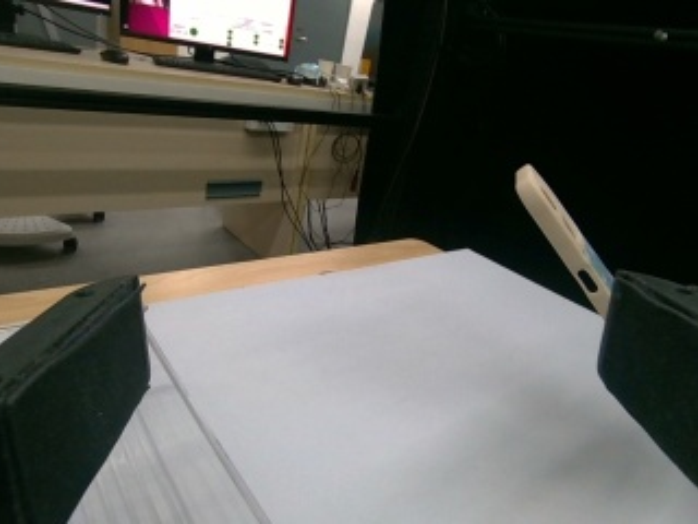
### Tell me how far into the scene the raised case at [559, 230] sits, measured from the camera. Answer in a sentence.
It's roughly 11.3 in from the lens.

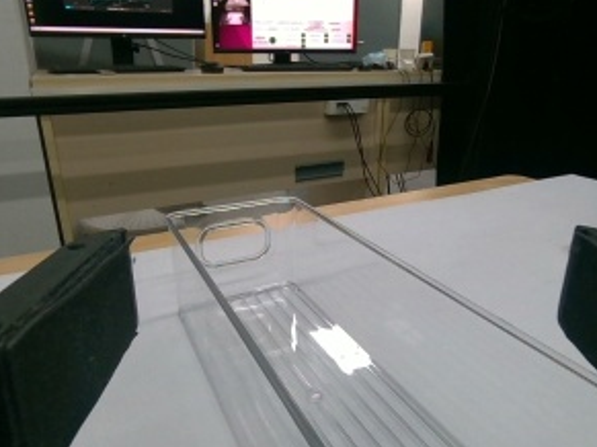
### Tell me how far into the scene the surface at [130, 3] sits, measured from the camera. Answer in a sentence.
It's roughly 62.4 in from the lens.

